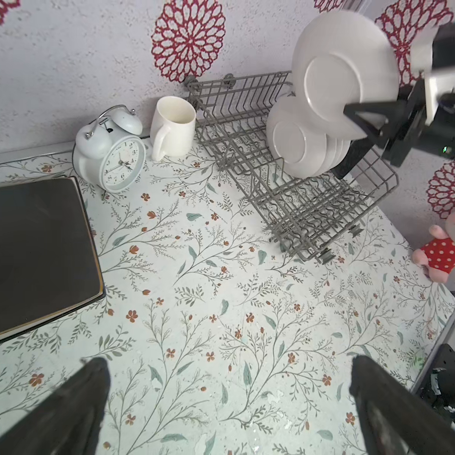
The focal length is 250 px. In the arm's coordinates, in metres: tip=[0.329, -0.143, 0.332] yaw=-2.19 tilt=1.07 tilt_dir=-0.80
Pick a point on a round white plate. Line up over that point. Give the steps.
Round white plate: pixel (341, 66)
Spot straight below the gripper: (166, 392)
Gap right in the picture ≈ 0.156 m
Gap up in the picture ≈ 0.347 m
Picture right, in the arm's axes = (cos(yaw), sin(yaw)) = (cos(-2.19), sin(-2.19)) = (-0.580, -0.814)
Picture up, in the arm's axes = (-sin(yaw), cos(yaw)) = (0.814, -0.580)
Move = gap right × picture right + gap up × picture up = 0.156 × (-0.580, -0.814) + 0.347 × (0.814, -0.580) = (0.192, -0.328) m
New position = tip + move = (0.329, -0.143) + (0.192, -0.328) = (0.521, -0.471) m
Length of the move = √(0.192² + (-0.328)²) = 0.380 m
Lined up before the move (within 0.02 m)? 0.380 ≥ 0.02, so no
